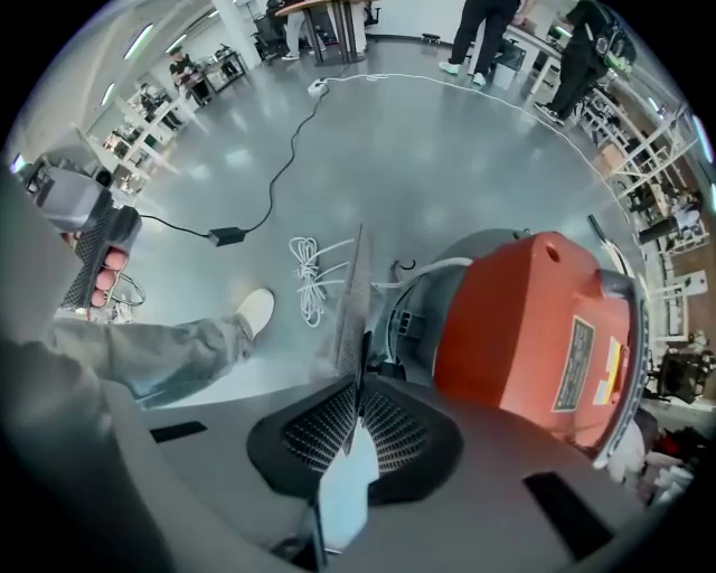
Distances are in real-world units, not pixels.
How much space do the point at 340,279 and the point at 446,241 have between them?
14.33 inches

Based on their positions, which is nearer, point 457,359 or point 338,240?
point 457,359

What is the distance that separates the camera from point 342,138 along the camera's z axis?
609mm

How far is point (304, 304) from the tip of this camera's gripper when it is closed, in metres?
0.433

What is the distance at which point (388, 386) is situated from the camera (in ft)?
0.281

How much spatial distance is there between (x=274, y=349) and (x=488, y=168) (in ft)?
3.705

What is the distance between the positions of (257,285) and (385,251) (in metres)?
0.444

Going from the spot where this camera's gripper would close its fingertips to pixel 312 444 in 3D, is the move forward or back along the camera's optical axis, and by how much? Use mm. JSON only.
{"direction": "back", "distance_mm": 44}

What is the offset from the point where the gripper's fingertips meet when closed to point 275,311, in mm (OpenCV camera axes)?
(-265, 17, 418)

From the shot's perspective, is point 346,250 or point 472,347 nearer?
point 472,347

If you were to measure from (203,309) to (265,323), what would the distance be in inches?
12.75

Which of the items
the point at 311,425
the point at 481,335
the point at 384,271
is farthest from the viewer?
the point at 384,271

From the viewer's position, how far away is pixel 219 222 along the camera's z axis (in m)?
0.587

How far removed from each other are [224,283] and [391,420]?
71.0cm

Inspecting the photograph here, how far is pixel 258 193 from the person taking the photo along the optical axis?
58.8 centimetres

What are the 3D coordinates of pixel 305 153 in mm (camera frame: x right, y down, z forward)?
(-229, -605, 607)

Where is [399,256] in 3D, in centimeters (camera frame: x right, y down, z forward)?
(13.0, -10.4, 50.3)

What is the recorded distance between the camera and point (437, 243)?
49.9 cm

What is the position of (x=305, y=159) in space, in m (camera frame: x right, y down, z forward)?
(-0.222, -0.565, 0.600)

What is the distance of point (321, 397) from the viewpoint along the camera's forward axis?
0.073 m

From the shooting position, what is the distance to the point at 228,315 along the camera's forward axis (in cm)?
52.5

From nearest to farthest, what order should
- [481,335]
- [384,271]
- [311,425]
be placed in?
[311,425]
[481,335]
[384,271]

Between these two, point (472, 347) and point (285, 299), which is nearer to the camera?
point (472, 347)

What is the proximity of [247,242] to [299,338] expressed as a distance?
409 mm

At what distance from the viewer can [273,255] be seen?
541mm

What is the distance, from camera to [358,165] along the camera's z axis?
0.571 metres

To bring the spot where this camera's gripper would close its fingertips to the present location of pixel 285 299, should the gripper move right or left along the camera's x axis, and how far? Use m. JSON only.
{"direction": "left", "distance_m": 0.227}
